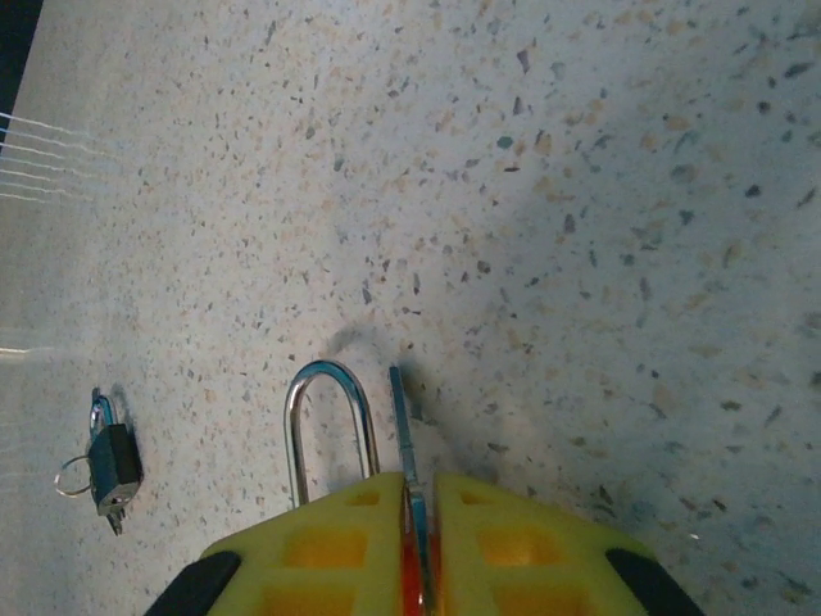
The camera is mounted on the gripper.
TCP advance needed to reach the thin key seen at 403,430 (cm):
1.3
